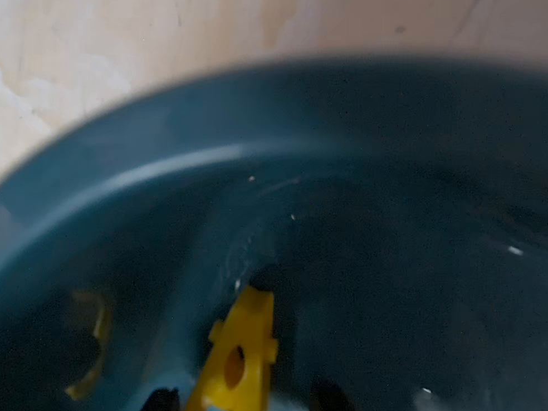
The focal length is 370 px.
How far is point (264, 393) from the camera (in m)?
0.094
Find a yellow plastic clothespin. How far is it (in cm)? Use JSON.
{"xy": [233, 382], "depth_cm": 9.2}
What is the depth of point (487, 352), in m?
0.087
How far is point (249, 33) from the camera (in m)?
0.087
